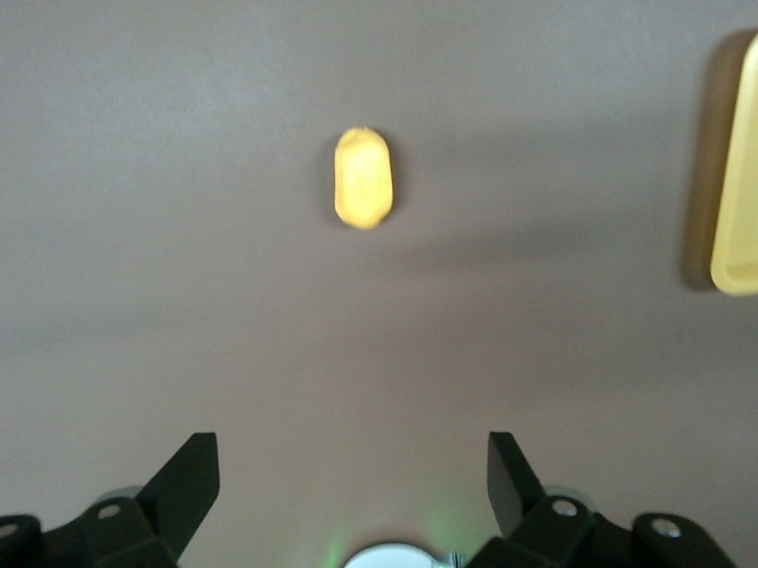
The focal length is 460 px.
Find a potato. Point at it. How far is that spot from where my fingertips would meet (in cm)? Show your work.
Where the fingertips would meet: pixel (353, 462), depth ~ 16.4 cm
Potato: pixel (361, 178), depth ~ 40.3 cm
Ahead = object depth - fingertip depth = 40.3 - 16.4 = 23.9 cm
Right of the fingertips ~ -0.8 cm
Down from the fingertips ~ -16.0 cm
Distance = sqrt(ahead**2 + right**2 + down**2) = sqrt(23.9**2 + (-0.8)**2 + (-16.0)**2) = 28.8 cm
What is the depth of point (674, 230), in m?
0.479
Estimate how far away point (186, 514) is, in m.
0.128
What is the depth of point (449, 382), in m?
0.529
